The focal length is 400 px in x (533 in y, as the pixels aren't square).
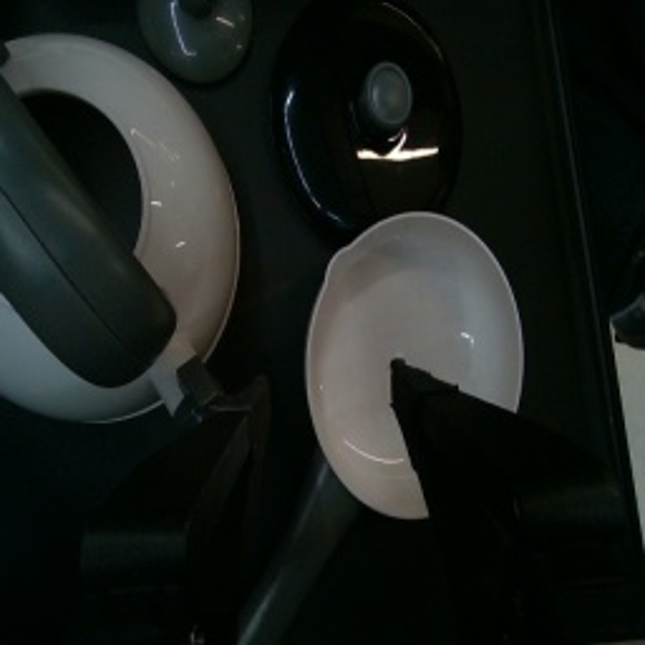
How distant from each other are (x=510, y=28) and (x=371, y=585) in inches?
11.30

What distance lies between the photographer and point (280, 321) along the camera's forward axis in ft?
0.741

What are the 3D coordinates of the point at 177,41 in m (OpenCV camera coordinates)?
(-0.077, -0.112, 0.206)

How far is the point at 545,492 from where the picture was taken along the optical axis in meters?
0.072

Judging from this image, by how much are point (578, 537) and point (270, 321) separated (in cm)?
17.4

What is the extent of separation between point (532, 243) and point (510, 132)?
0.191ft

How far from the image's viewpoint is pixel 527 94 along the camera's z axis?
0.268 metres

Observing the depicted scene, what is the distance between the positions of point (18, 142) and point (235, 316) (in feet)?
0.458

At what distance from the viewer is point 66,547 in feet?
0.643

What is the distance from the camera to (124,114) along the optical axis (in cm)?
15.2

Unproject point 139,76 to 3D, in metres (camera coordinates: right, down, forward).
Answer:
(-0.075, -0.077, 0.161)

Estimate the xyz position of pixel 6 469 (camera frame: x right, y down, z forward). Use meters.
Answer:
(-0.155, 0.053, 0.191)

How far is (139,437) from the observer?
8.06 inches

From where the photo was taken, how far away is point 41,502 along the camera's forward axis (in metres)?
0.194

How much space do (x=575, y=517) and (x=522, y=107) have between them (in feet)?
0.839

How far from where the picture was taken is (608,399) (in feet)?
0.888

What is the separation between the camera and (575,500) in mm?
72

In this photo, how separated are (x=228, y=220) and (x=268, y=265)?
0.151 ft
